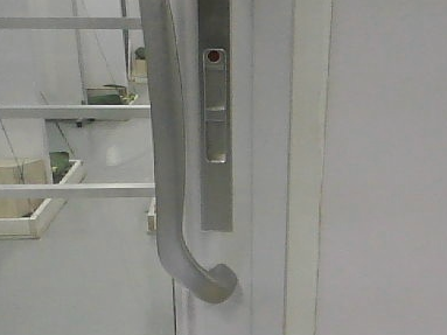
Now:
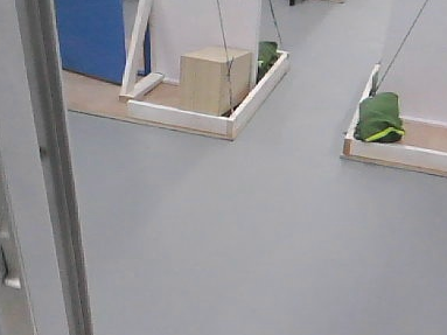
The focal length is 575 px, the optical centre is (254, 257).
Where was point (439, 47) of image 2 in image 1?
hidden
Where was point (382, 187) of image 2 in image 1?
hidden
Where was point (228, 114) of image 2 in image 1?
[28, 215]
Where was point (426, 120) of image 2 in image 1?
hidden
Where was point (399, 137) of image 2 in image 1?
hidden
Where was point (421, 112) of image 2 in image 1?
hidden
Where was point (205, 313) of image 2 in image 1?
out of view
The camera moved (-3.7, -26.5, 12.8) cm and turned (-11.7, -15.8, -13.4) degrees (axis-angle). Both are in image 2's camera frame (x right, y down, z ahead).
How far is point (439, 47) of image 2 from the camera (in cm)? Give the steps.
Match in image 1: hidden, so can't triangulate
Depth by eye ≈ 277.1 cm
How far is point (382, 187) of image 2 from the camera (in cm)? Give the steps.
Match in image 1: hidden, so can't triangulate
Depth by eye ≈ 241.2 cm
